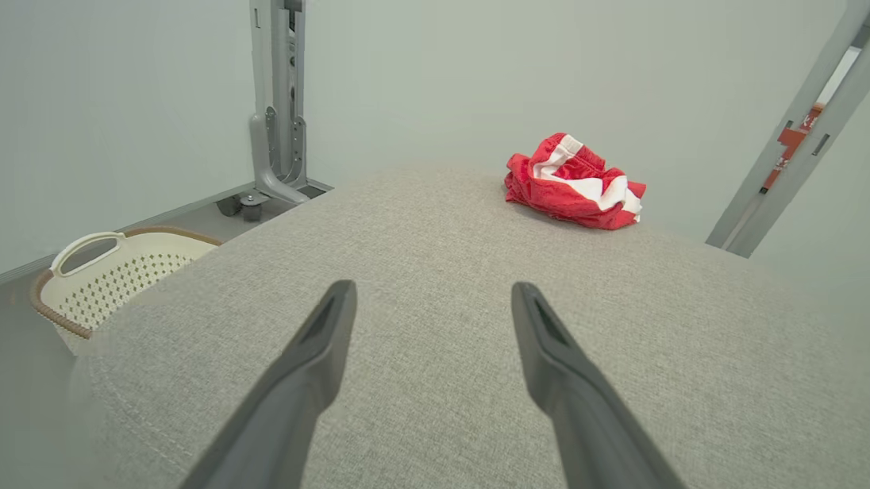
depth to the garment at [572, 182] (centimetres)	39.6
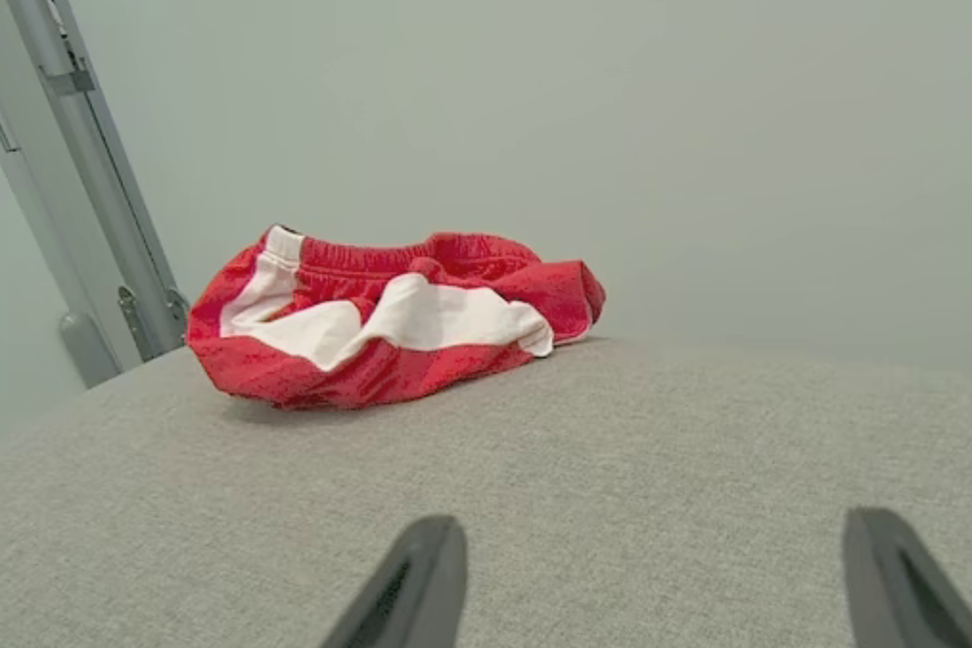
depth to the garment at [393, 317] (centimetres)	44.6
